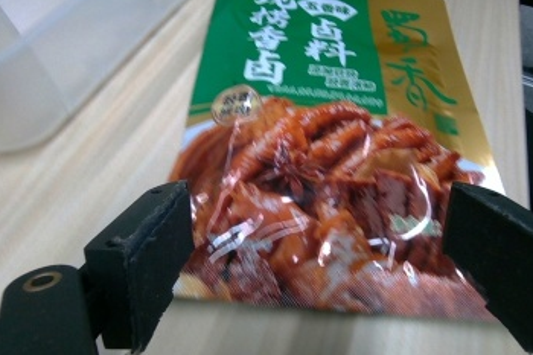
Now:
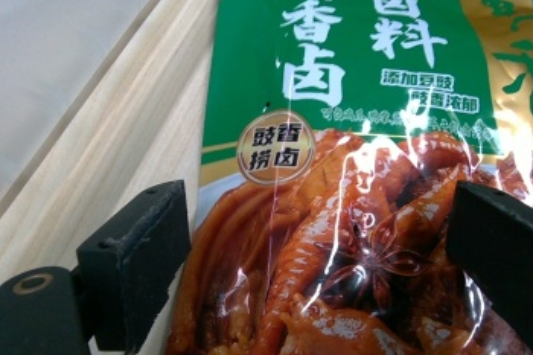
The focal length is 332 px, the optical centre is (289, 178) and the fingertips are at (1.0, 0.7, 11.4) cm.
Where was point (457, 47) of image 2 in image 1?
[362, 58]
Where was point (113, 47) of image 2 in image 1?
[135, 45]
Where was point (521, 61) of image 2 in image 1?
[404, 69]
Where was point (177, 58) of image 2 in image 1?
[178, 55]
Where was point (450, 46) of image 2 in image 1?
[357, 57]
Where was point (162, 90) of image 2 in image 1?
[166, 73]
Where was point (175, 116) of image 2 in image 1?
[174, 88]
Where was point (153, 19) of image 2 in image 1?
[163, 32]
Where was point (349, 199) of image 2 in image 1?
[280, 134]
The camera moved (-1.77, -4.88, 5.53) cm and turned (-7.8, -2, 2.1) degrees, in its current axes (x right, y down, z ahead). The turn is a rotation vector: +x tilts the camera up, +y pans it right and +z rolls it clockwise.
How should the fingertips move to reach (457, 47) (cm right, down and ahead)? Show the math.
Same point in image 1: (362, 58)
Lens distortion: small
Without the rotation = (362, 58) rotated by (7.8, 2, -2.1) degrees = (374, 0)
Disparity in x = 374 - 457 = -83 px
Pixels from centre = 374 - 289 = 85 px
Depth = (focal length * move right - pixels from centre * move ahead) / disparity = (332 * (-1.77) - 85 * 5.53) / (-83) = (-587.64 - 470.05) / (-83) = -1057.69 / (-83) = 12.7 cm
Right of the camera = (x - centre x) * depth / focal length = (457 - 289) * 12.7 / 332 = 6.4 cm
Down from the camera = (y - centre y) * depth / focal length = (47 - 178) * 12.7 / 332 = -5.0 cm
Offset = (right, down, depth) - fingertips = (6.4, -5.0, 12.7) - (1.0, 0.7, 11.4) = (5.4, -5.7, 1.3) cm
Between the fingers? no
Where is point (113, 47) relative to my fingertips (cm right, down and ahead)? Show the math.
Same point in image 1: (135, 45)
Lens distortion: small
Without the rotation = (135, 45) rotated by (7.8, 2, -2.1) degrees = (133, -2)
Disparity in y = -2 - 47 = -49 px
Pixels from centre = -2 - 178 = -180 px
Depth = (focal length * move down - pixels from centre * move ahead) / disparity = (332 * (-4.88) - (-180) * 5.53) / (-49) = (-1620.16 - (-995.4)) / (-49) = -624.76 / (-49) = 12.8 cm
Right of the camera = (x - centre x) * depth / focal length = (113 - 289) * 12.8 / 332 = -6.8 cm
Down from the camera = (y - centre y) * depth / focal length = (47 - 178) * 12.8 / 332 = -5.1 cm
Offset = (right, down, depth) - fingertips = (-6.8, -5.1, 12.8) - (1.0, 0.7, 11.4) = (-7.8, -5.8, 1.4) cm
Between the fingers? no
